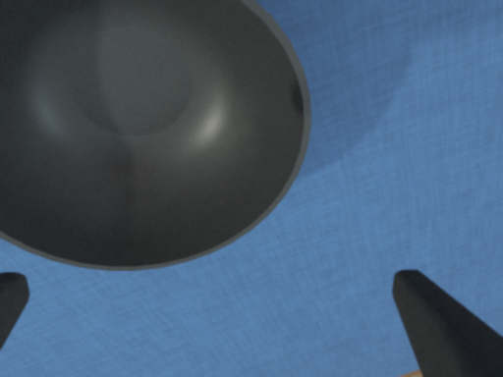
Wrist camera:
How far apart sideways are the gripper tips and the bowl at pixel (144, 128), and in what direction? [meters] Positive means left.
0.041
Vertical misalignment, gripper frame, to the bowl: how much and which way? [meters] Use signs: + is up.
0.009
How far to the side of the end effector does the spot at pixel (113, 107) lie? [meters] Use signs: + is left.
0.054
Quick one: lateral offset from the jaws to the spot at pixel (4, 365)? [meters] Count left as positive.
0.166
How much should the hand move in the plane at right angles to the fingers to point right at the spot at pixel (317, 10)? [meters] Use signs: + is left and up.
(-0.040, 0.063)
how far do I still have to push forward to be even with the spot at pixel (317, 10)
[meters]
0.126
